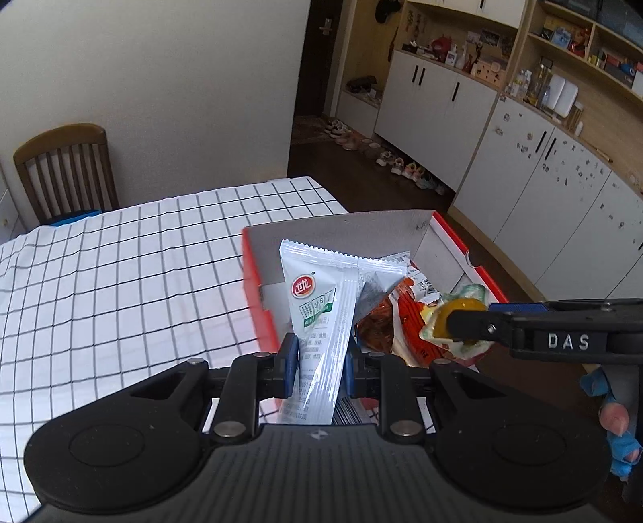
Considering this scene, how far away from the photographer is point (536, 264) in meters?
1.473

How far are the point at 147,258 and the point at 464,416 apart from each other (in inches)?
18.09

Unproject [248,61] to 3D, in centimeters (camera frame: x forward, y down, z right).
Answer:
(92.0, -78.0, -26.4)

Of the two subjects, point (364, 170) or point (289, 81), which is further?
point (364, 170)

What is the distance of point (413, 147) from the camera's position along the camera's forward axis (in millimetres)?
2113

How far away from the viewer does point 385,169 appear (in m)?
2.349

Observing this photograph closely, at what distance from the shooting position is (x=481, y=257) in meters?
1.722

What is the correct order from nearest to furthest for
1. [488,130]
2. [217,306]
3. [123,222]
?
[217,306], [123,222], [488,130]

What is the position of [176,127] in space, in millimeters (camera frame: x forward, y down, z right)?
(973, -542, -548)

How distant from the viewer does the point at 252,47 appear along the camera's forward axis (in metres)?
0.882

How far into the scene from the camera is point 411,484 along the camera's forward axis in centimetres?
4.2

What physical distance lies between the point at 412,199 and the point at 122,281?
2032 millimetres

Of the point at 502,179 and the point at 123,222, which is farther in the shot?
the point at 502,179

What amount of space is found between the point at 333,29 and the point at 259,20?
202.3cm

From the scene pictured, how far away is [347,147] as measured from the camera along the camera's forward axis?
248.1cm

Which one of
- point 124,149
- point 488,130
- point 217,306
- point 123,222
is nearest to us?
point 217,306

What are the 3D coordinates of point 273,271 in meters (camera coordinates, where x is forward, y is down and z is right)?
(0.393, 0.004, -0.059)

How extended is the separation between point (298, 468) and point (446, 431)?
0.033m

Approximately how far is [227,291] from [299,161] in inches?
79.15

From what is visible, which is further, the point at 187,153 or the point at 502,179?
the point at 502,179

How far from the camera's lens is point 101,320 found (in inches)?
12.71

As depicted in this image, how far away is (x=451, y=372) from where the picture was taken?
0.086 metres

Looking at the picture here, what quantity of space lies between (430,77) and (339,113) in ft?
3.997
